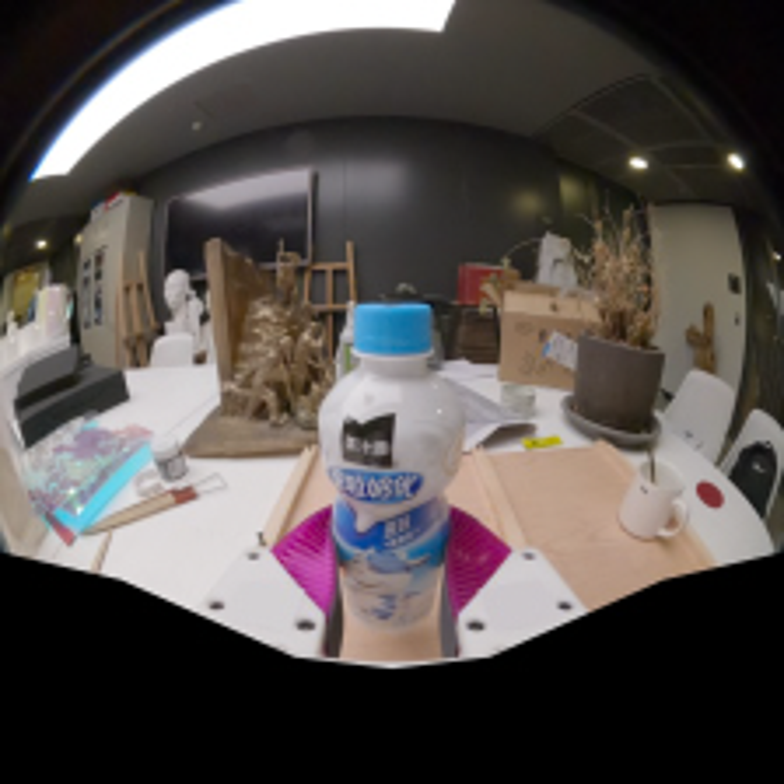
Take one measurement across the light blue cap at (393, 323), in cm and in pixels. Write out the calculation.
Actual size ≈ 1.5 cm
Edges: (393, 306), (393, 355)
Size in the image = 355 - 306 = 49 px
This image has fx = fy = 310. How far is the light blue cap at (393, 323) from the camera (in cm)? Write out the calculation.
Depth = focal length × actual size / size in the image = 310 × 1.5 / 49 = 9.5 cm
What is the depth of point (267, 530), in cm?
30.7
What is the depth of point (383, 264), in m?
2.369
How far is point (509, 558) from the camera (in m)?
0.093
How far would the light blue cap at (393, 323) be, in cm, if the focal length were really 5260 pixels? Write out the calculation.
Depth = focal length × actual size / size in the image = 5260 × 1.5 / 49 = 161.0 cm
